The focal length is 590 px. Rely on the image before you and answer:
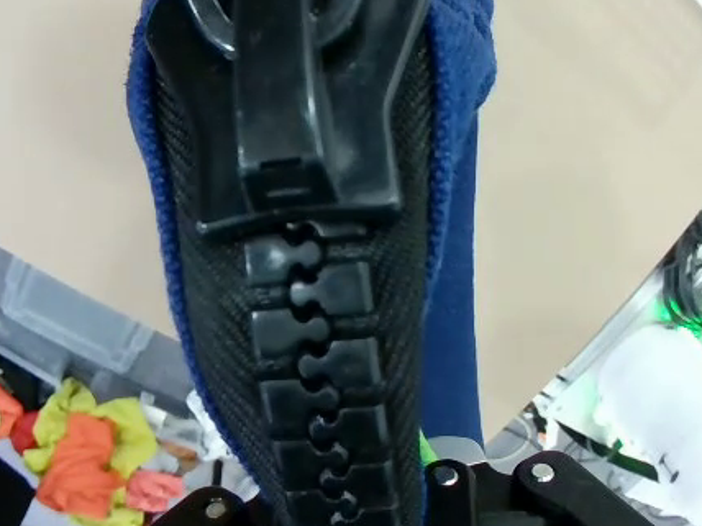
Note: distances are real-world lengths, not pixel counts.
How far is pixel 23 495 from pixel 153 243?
1314 millimetres

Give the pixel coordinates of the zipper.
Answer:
[314, 336]

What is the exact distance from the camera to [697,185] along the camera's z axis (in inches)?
16.96

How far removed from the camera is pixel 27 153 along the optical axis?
35.6 cm

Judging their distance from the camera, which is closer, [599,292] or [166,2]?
[166,2]

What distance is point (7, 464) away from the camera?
1320mm

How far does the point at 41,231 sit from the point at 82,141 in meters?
0.08

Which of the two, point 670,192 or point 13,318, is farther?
point 13,318

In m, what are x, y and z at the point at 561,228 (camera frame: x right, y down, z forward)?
(0.160, -0.025, 0.432)

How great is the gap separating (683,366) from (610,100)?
1.221ft

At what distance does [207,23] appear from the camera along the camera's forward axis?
0.06 m

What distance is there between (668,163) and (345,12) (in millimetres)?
434

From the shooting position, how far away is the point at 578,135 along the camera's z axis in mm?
397

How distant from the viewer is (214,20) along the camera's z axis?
6.3 centimetres

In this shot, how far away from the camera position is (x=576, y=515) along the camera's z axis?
0.09 m

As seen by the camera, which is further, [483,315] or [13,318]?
[13,318]

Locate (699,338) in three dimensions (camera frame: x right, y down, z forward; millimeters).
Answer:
(423, 93, 632)

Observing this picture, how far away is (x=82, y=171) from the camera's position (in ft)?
1.20
